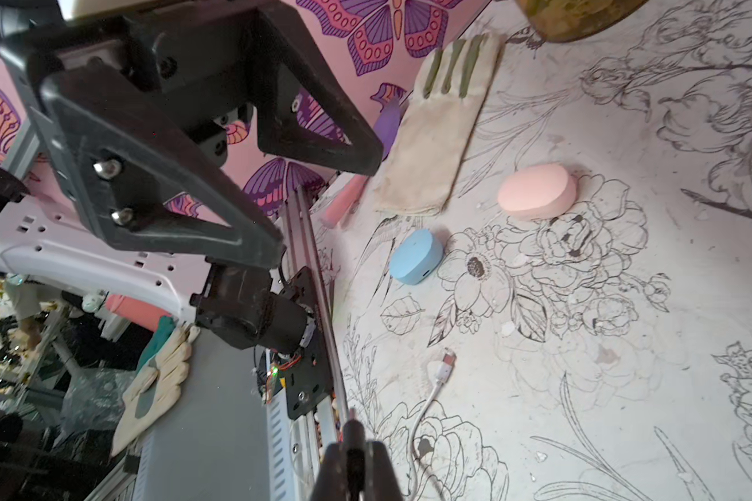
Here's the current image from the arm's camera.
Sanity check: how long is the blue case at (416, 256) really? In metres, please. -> The true length of the blue case at (416, 256), not its pixel size, is 0.060 metres.
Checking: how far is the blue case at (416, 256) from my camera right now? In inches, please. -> Relative to the camera, the blue case at (416, 256) sits at a depth of 15.4 inches.
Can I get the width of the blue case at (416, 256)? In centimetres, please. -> The real width of the blue case at (416, 256) is roughly 4.2 centimetres.
